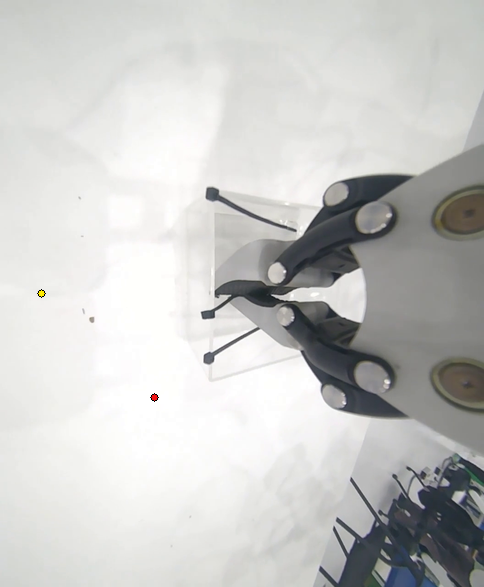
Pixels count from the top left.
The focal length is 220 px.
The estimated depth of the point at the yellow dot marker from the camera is 97 mm.
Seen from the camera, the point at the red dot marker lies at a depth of 136 mm.
